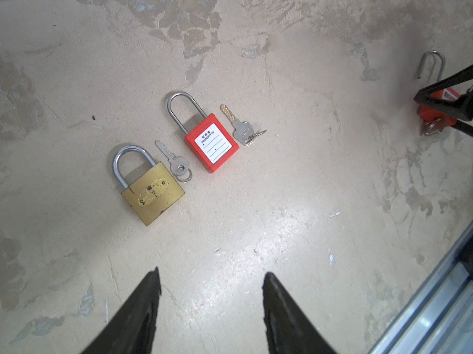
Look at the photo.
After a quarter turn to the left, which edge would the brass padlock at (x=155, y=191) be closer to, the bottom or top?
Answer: Bottom
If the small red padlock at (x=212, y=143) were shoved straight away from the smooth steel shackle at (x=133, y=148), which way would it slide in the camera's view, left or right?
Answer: Right
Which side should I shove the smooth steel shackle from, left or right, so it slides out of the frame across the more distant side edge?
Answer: Left
